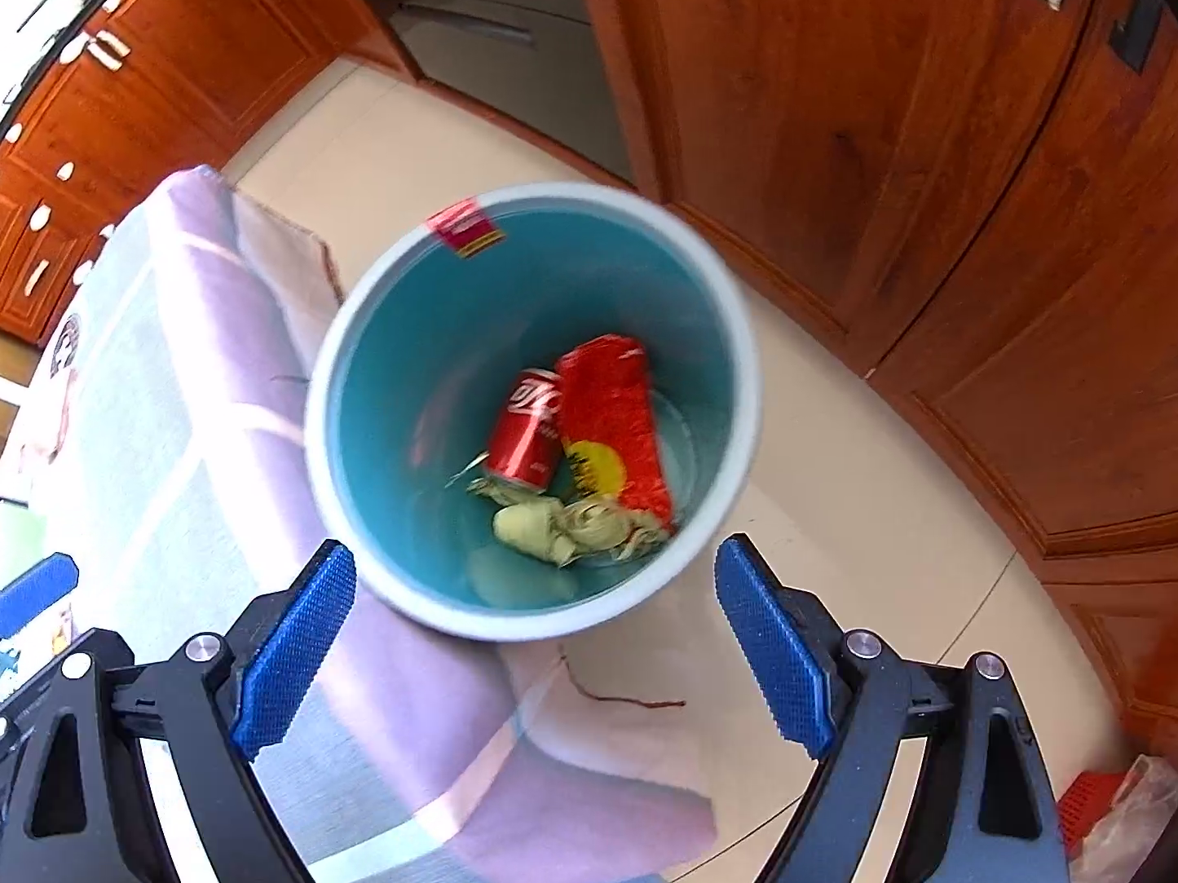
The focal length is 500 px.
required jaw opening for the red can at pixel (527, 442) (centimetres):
5.0
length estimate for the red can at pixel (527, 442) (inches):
3.7
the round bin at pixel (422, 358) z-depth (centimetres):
33.3
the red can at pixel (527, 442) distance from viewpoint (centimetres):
39.7
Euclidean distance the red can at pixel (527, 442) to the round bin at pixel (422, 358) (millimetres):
112
